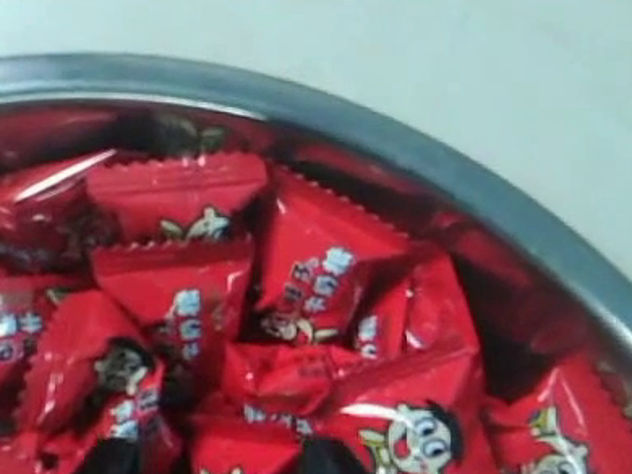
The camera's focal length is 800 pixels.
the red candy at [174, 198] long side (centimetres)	3
